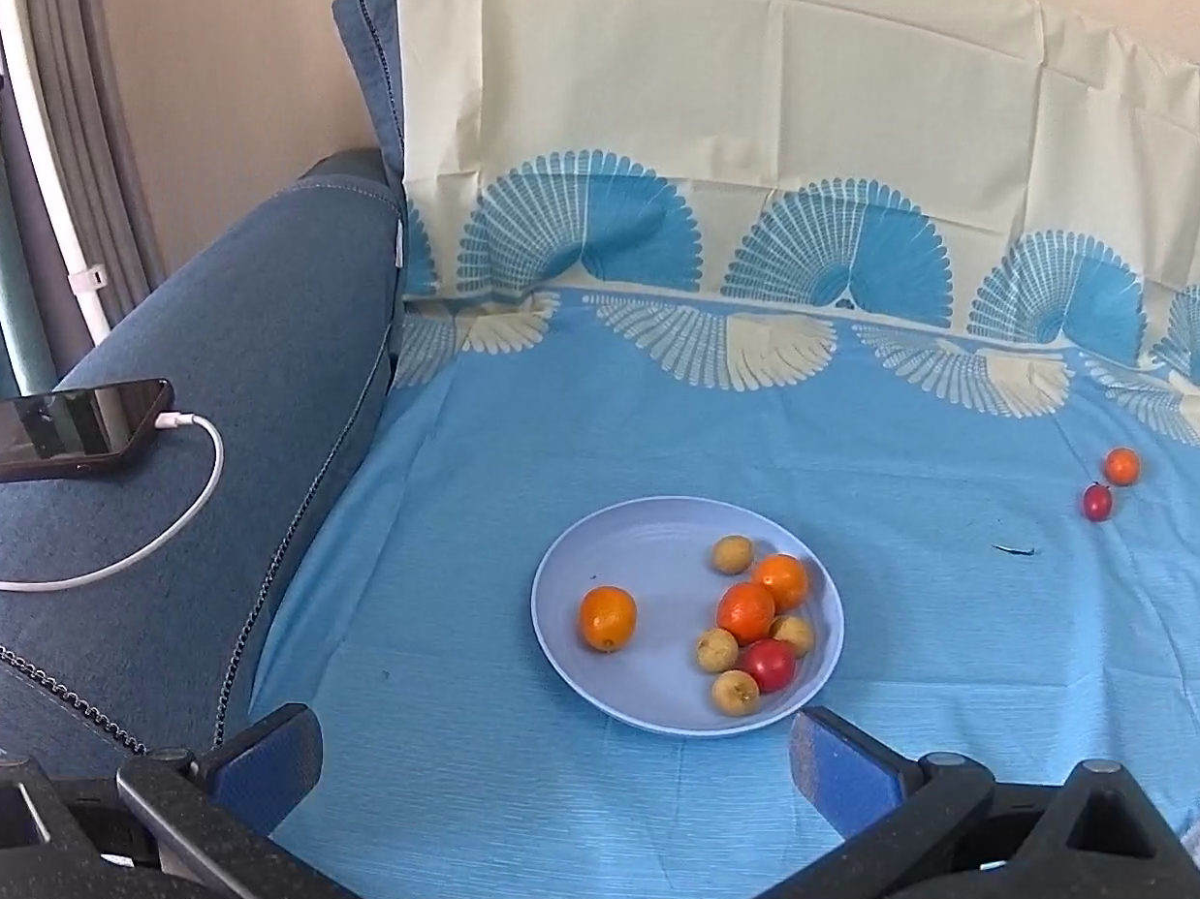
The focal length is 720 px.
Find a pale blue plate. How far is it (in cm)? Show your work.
Pixel: (647, 548)
Edge pixels: (532, 617), (842, 617)
Apparent size = 842 - 532 = 310 px
True size ≈ 19.7 cm
Depth = focal length · true size / apparent size = 720 · 19.7 / 310 = 45.8 cm
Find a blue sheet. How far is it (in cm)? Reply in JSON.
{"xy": [475, 780], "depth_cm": 38.0}
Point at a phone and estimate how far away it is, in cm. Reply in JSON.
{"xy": [66, 430], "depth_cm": 33.6}
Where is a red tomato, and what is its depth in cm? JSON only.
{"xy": [772, 662], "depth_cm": 40.6}
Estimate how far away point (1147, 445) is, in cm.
58.3
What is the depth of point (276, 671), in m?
0.43
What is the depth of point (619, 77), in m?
0.62
